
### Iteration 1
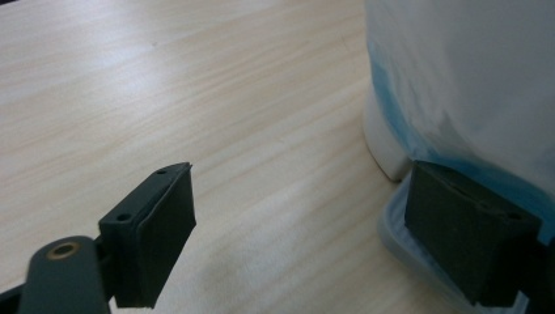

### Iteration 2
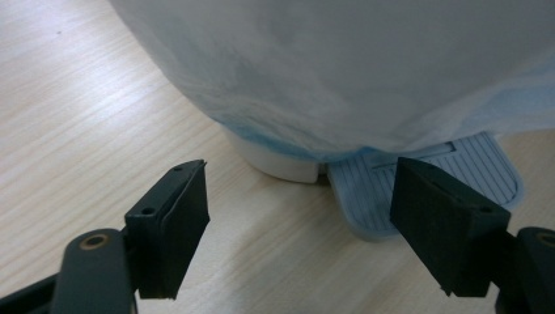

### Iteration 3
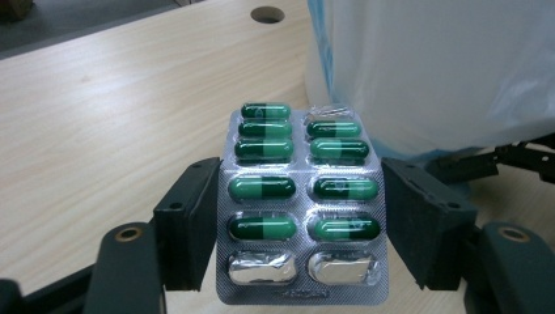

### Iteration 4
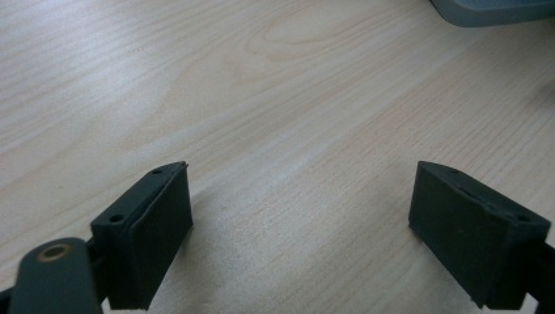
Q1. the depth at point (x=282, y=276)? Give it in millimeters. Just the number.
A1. 94

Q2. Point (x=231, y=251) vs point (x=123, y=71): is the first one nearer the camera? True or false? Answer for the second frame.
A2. True

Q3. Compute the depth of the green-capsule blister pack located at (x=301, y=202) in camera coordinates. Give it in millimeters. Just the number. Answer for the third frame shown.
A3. 92

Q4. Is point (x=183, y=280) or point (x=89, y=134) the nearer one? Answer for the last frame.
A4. point (x=183, y=280)

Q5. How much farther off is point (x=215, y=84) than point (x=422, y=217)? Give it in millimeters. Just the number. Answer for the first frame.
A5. 89

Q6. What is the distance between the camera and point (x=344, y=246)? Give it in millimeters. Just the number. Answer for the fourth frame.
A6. 99

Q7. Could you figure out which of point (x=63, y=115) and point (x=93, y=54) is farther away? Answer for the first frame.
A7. point (x=93, y=54)

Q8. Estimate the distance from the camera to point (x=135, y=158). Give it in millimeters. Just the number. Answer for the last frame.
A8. 116

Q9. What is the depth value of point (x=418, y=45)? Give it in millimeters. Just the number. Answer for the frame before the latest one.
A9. 142

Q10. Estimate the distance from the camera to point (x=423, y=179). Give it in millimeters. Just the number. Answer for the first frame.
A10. 89

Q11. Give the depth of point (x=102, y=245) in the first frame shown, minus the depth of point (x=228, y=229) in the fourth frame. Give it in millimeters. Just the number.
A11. -36

